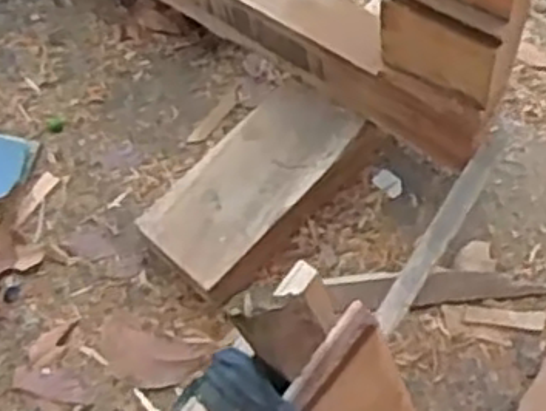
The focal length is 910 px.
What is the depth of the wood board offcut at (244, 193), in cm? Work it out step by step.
Endpoints: (177, 268), (338, 106)
Real span ≈ 23.9 cm
Apparent span = √((338 - 177)² + (268 - 106)²) = 228 px
Depth = focal length × real span / apparent span = 910 × 23.9 / 228 = 95.4 cm
